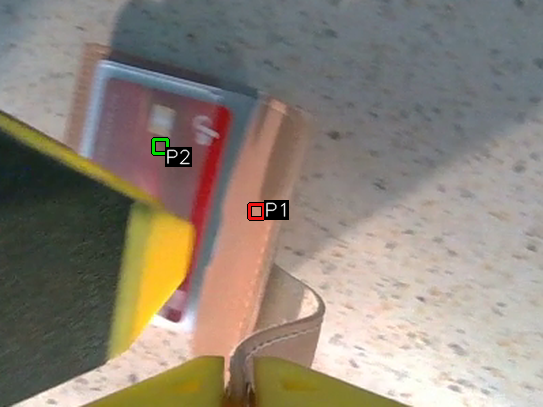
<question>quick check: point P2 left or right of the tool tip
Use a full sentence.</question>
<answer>Relative to my fingers, point P2 is on my left.</answer>
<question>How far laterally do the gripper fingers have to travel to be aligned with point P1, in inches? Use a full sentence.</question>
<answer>The horizontal offset in the image from the tool tip to point P1 is 0.3 inches to the right.</answer>
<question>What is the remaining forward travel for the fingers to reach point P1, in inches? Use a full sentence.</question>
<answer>Only counting the approach direction, point P1 is forward of the fingertip plane by 4.4 inches.</answer>
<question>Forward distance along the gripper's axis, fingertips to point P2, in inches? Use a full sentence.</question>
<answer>Counting only the direction the gripper points, point P2 is ahead of the jaw tips by 4.8 inches.</answer>
